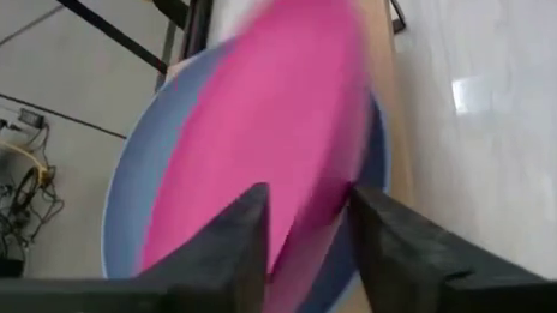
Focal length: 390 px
Need depth of the spot at (491,173) from the camera. [meters]

0.213 meters.

How far off is the blue plate at pixel (136,163) from whoever took this picture? [meters]

0.260 meters.

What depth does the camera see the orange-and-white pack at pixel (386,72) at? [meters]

Can't see any orange-and-white pack.

Relative to the camera, is the spot at (423,89) nearer than the spot at (247,12)?

Yes.

